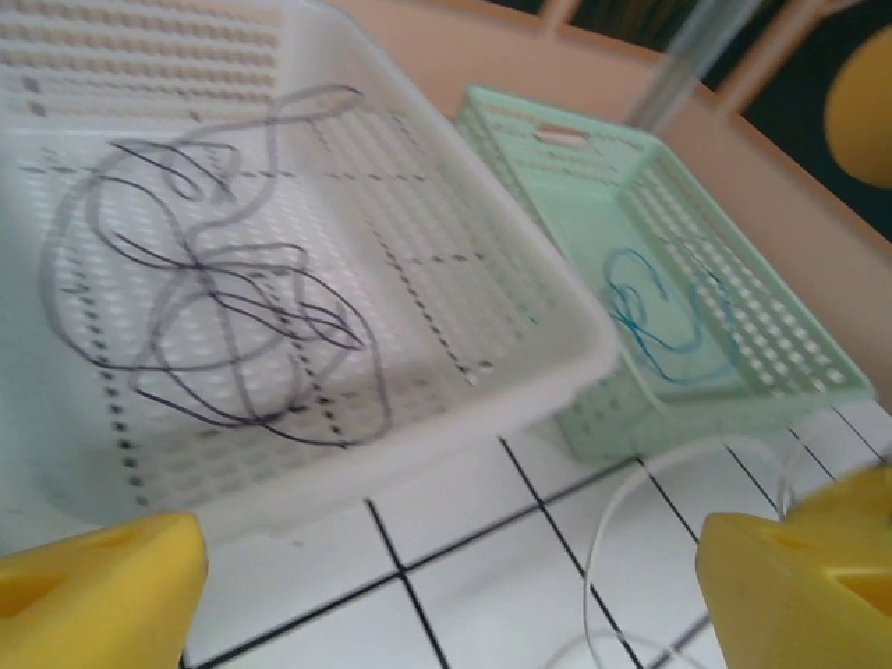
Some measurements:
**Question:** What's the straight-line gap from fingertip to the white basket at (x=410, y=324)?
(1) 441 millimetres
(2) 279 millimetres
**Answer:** (2) 279 millimetres

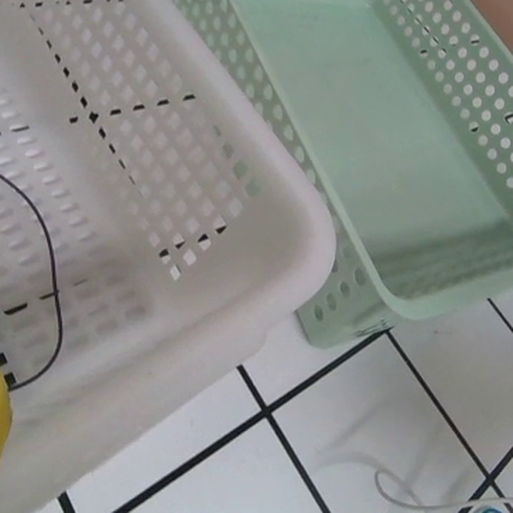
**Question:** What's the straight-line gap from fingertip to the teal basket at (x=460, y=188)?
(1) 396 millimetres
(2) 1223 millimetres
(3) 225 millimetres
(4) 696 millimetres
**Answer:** (1) 396 millimetres

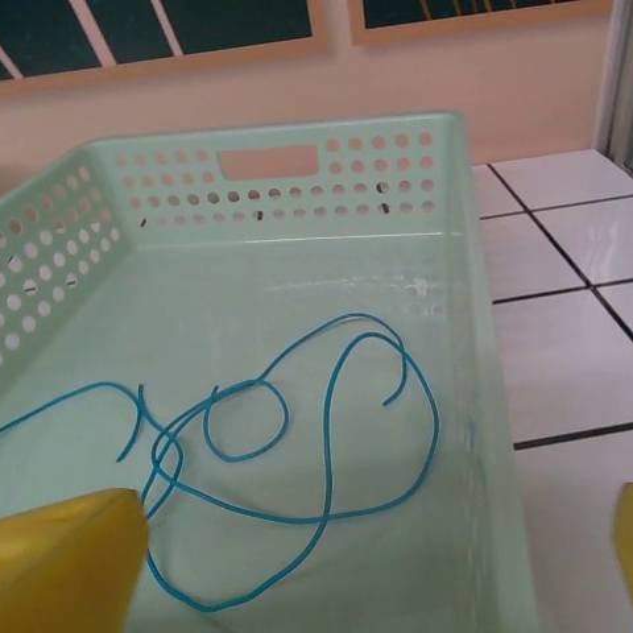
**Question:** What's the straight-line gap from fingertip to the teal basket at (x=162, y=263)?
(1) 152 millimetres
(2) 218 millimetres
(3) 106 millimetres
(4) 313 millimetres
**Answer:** (4) 313 millimetres

